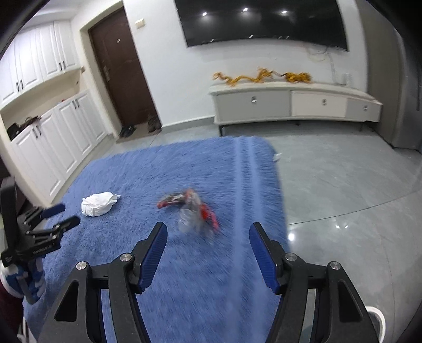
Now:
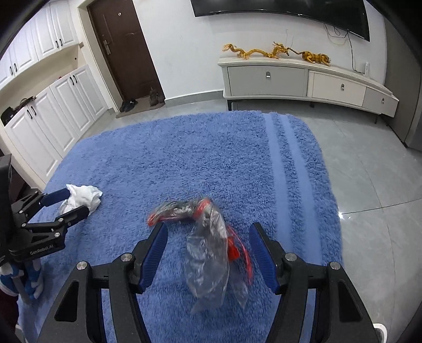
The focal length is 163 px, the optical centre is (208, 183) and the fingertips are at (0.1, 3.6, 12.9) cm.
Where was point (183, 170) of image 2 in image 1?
[179, 177]
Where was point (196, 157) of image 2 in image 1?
[187, 169]
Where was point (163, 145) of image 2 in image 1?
[164, 163]
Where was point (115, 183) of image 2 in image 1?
[131, 189]
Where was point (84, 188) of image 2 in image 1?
[105, 194]
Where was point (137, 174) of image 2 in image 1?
[148, 182]
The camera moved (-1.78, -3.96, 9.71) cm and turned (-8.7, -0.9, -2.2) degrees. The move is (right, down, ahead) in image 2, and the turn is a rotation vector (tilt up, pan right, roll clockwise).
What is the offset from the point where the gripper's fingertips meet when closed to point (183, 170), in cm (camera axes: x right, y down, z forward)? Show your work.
In image 1: (179, 177)
Lens distortion: small
Without the rotation = (179, 177) rotated by (8.7, 0.9, 2.2) degrees = (182, 151)
Shift in y = 151 - 170 = -19 px
Pixels from centre = 151 - 183 = -32 px
Depth = (focal length * move down - pixels from centre * move ahead) / shift = (163 * (-3.96) - (-32) * 9.71) / (-19) = (-645.48 - (-310.72)) / (-19) = -334.76 / (-19) = 17.6 cm
Right of the camera = (x - centre x) * depth / focal length = (183 - 208) * 17.6 / 163 = -2.7 cm
Down from the camera = (y - centre y) * depth / focal length = (170 - 183) * 17.6 / 163 = -1.4 cm
Offset = (right, down, depth) - fingertips = (-2.7, -1.4, 17.6) - (0.1, 3.6, 12.9) = (-2.8, -5.0, 4.7) cm
Would closing now pinch that exact spot? no
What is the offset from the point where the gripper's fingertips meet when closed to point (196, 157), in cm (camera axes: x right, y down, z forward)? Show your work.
In image 1: (187, 169)
Lens distortion: small
Without the rotation = (187, 169) rotated by (8.7, 0.9, 2.2) degrees = (190, 143)
Shift in y = 143 - 157 = -14 px
Pixels from centre = 143 - 183 = -40 px
Depth = (focal length * move down - pixels from centre * move ahead) / shift = (163 * (-3.96) - (-40) * 9.71) / (-14) = (-645.48 - (-388.4)) / (-14) = -257.08 / (-14) = 18.4 cm
Right of the camera = (x - centre x) * depth / focal length = (196 - 208) * 18.4 / 163 = -1.4 cm
Down from the camera = (y - centre y) * depth / focal length = (157 - 183) * 18.4 / 163 = -2.9 cm
Offset = (right, down, depth) - fingertips = (-1.4, -2.9, 18.4) - (0.1, 3.6, 12.9) = (-1.5, -6.5, 5.5) cm
Would closing now pinch that exact spot? no
